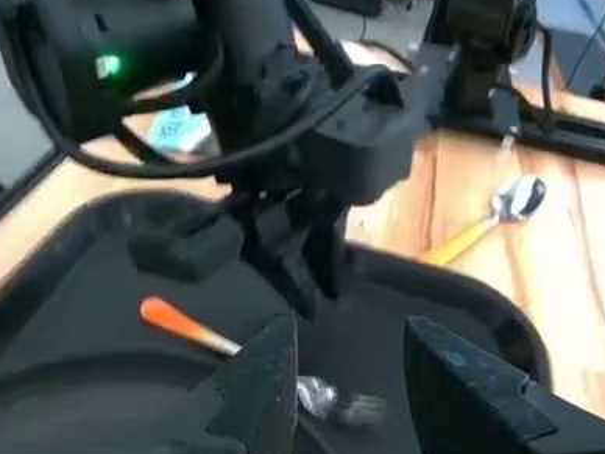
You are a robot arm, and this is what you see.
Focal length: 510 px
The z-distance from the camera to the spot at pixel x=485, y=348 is 0.354 meters.
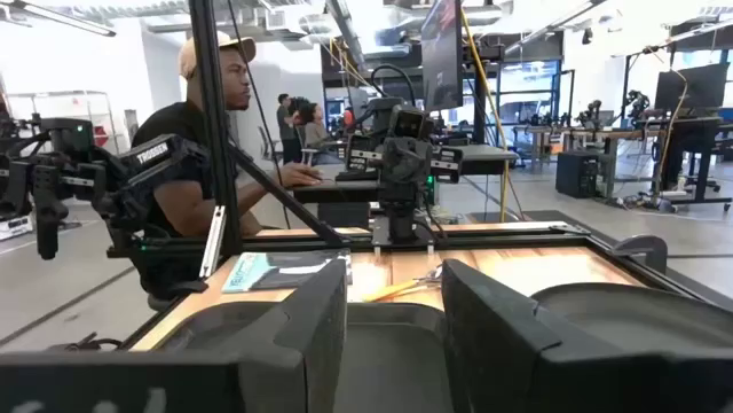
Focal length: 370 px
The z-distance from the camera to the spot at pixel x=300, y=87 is 5.340 meters.
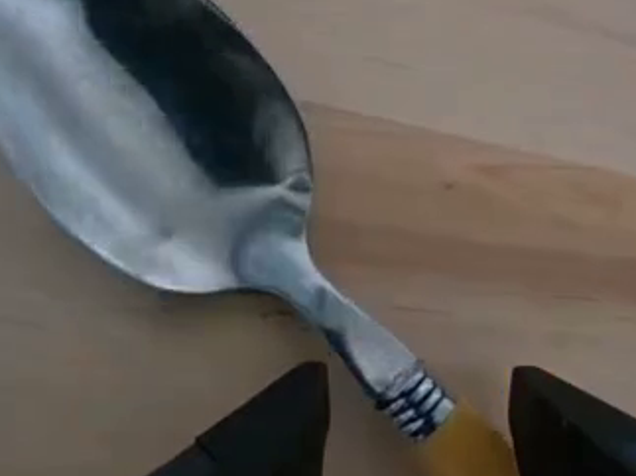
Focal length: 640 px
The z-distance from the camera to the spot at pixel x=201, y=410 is 0.106 meters.
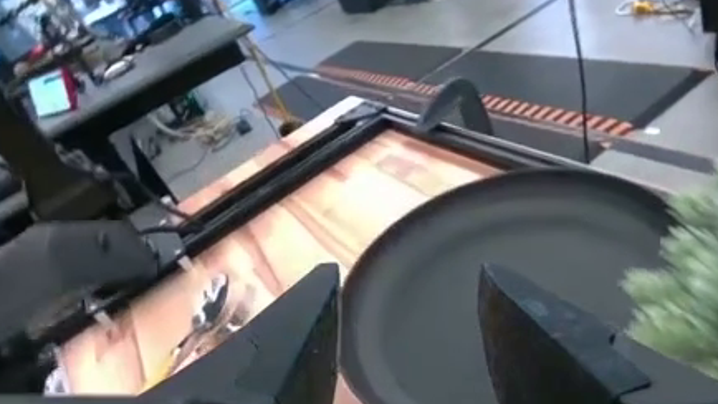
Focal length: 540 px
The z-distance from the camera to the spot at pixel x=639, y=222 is 0.374 meters.
